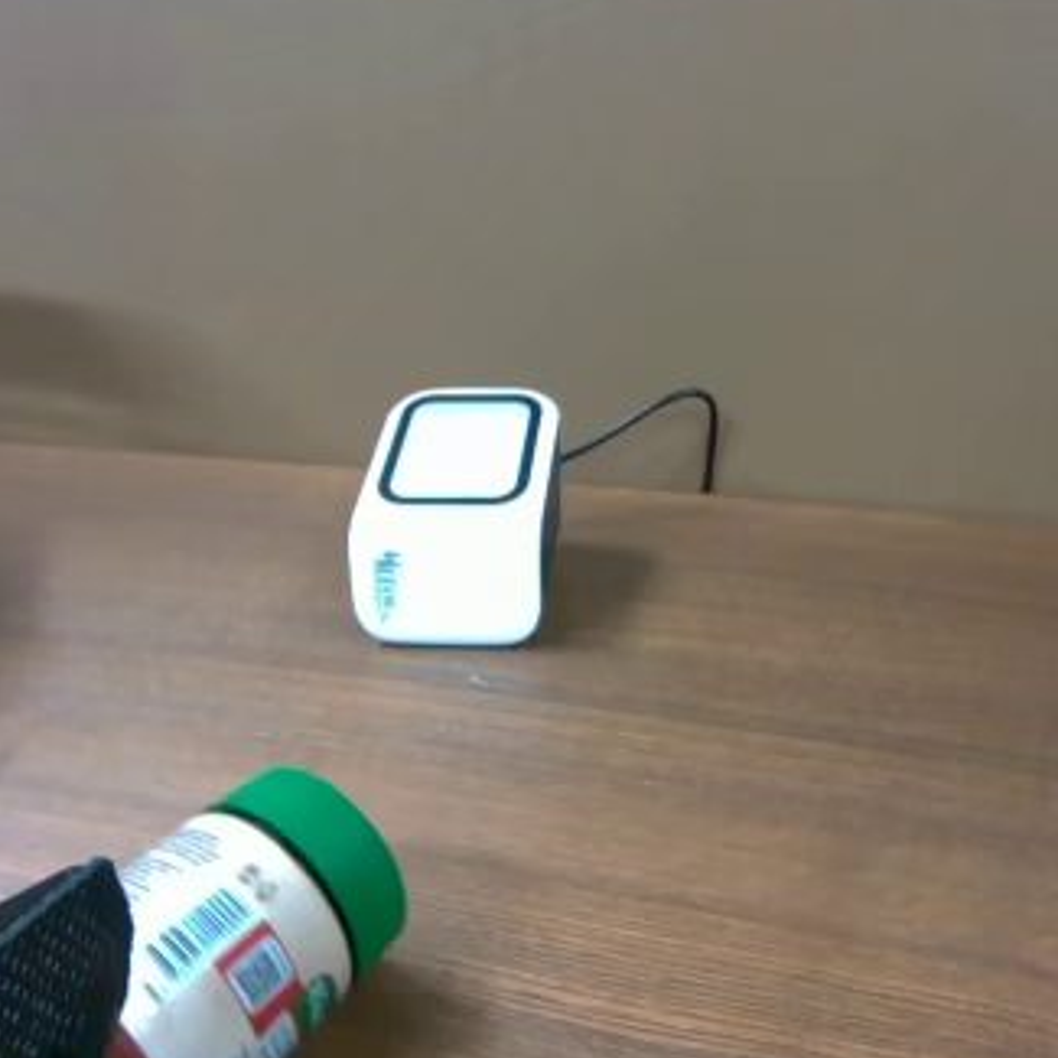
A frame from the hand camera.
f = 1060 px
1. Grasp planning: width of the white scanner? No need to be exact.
9 centimeters
